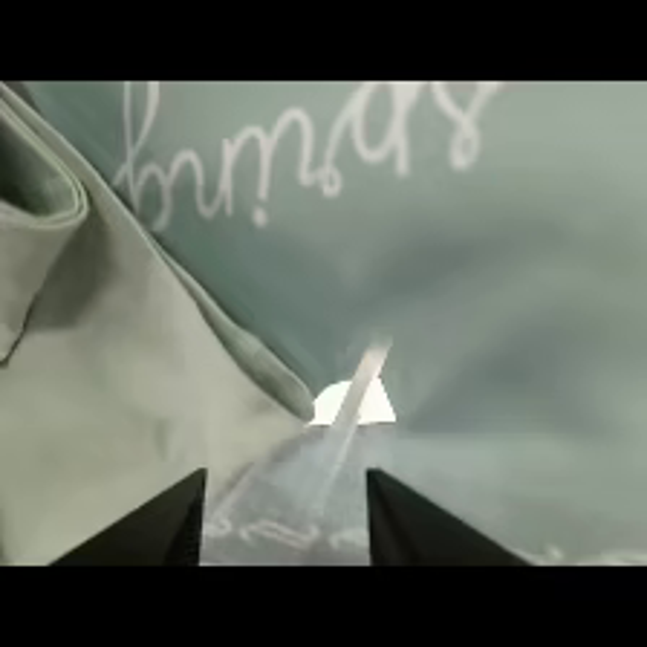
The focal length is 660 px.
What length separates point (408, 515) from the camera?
0.159 metres

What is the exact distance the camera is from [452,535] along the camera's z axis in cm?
14.5

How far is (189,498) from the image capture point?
6.67 inches

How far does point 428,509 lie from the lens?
6.35 inches
